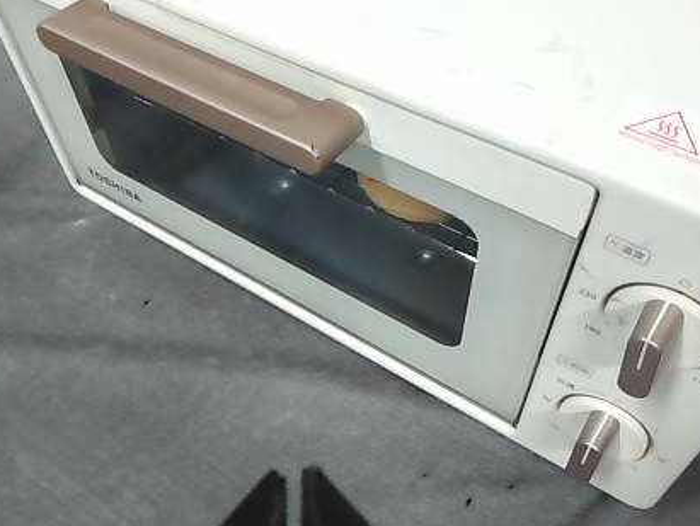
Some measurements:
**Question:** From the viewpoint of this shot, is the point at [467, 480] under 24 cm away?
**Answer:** no

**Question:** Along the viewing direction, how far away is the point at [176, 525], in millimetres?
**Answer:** ~369 mm

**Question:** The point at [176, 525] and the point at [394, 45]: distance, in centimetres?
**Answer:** ~25.0 cm

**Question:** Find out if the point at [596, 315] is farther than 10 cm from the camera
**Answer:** yes

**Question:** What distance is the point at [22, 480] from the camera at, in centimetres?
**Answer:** ~38.3 cm

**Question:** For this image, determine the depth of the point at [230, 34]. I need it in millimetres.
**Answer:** ~278 mm

